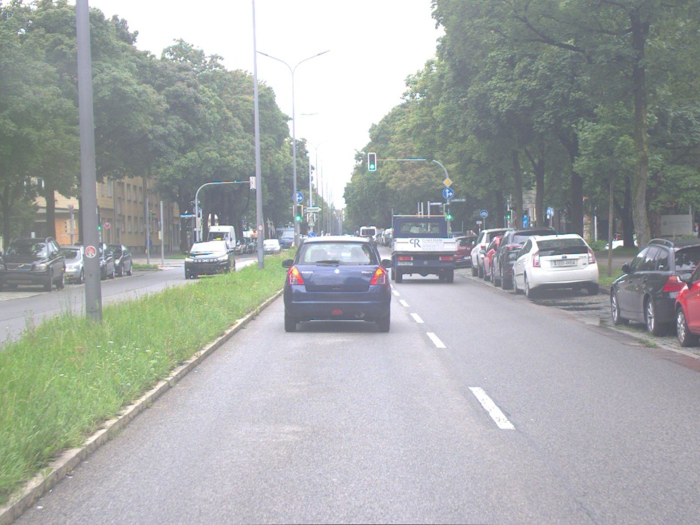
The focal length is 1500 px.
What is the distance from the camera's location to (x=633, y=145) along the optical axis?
40588mm

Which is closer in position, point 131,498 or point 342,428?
point 131,498

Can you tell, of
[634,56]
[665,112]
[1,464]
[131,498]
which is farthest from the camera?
[665,112]

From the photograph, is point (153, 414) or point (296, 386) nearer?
point (153, 414)

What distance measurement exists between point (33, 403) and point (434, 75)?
65.0 meters

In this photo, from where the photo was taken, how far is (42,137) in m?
49.3

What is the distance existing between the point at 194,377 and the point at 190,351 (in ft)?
2.79

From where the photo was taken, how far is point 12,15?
5117 cm

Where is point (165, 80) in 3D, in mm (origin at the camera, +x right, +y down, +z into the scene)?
(-9171, -8973, 74442)

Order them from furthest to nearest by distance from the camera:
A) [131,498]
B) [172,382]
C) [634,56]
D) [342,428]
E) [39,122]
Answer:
[39,122], [634,56], [172,382], [342,428], [131,498]

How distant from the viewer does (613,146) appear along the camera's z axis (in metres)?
41.4

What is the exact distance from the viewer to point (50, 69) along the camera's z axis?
5094 cm

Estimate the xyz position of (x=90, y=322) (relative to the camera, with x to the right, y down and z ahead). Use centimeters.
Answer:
(-274, 63, 1584)

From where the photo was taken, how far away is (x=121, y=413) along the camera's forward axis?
455 inches

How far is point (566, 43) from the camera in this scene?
37.1 m

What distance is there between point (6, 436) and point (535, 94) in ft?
122

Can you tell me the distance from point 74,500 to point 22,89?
44.9 metres

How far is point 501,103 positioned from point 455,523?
3844cm

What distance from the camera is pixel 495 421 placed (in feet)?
40.8

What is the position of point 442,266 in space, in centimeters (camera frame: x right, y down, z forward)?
(303, 12, 4924)

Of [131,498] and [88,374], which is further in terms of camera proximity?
[88,374]

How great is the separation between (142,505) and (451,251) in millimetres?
38687

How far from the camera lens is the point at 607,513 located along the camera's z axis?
8291 millimetres
